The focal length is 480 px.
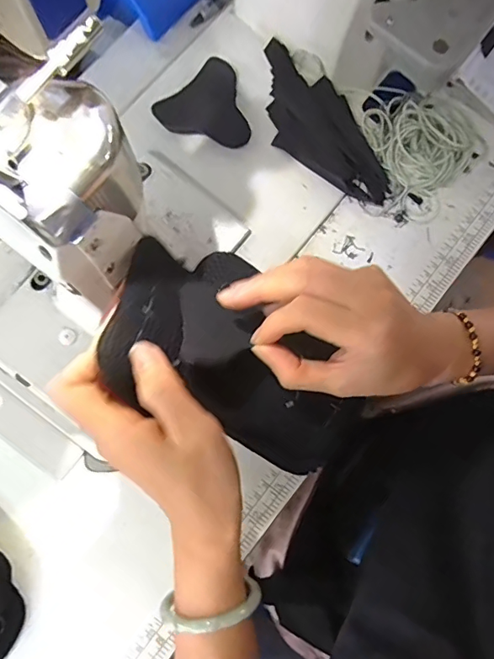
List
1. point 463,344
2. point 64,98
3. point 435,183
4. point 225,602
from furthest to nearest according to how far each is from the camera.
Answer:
1. point 435,183
2. point 463,344
3. point 225,602
4. point 64,98

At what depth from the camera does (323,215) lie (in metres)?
0.402

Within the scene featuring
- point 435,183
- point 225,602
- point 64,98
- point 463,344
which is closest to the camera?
point 64,98

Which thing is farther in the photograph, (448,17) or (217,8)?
(217,8)

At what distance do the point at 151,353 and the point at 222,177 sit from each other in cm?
20.6

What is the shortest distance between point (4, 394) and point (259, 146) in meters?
0.279

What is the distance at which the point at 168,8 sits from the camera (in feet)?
1.436

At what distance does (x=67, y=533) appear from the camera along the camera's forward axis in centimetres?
36.1

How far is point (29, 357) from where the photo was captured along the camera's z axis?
1.216 ft

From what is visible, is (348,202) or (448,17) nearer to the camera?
(448,17)

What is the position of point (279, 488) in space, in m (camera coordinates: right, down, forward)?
(0.025, 0.121, 0.352)

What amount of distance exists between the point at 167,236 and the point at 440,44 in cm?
23.4

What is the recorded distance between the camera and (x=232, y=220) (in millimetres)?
394

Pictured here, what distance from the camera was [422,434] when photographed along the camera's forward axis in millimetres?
390

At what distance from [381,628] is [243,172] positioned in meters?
0.340

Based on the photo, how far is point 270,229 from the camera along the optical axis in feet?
1.311

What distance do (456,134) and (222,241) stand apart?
0.728ft

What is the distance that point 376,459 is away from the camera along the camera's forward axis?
0.421 metres

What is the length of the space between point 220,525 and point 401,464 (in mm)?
197

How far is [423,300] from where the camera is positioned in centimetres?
38.2

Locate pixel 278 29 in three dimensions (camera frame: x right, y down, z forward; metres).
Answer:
(0.029, -0.244, 0.413)

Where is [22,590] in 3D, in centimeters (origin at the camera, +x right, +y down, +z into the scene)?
(-15.9, 18.8, 34.7)

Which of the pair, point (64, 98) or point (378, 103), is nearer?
point (64, 98)
